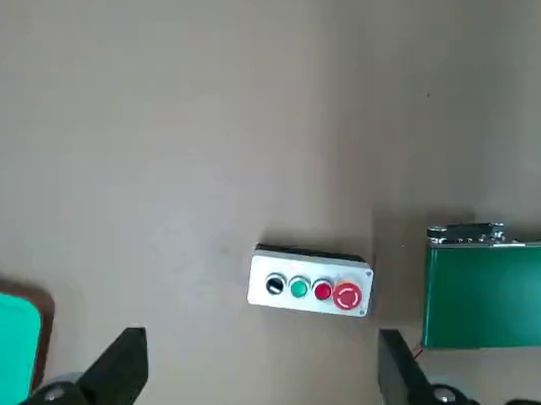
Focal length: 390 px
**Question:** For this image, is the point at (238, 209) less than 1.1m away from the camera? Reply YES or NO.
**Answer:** YES

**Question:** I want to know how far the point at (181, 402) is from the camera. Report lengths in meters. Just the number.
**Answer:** 0.648

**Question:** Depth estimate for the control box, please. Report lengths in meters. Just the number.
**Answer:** 0.540

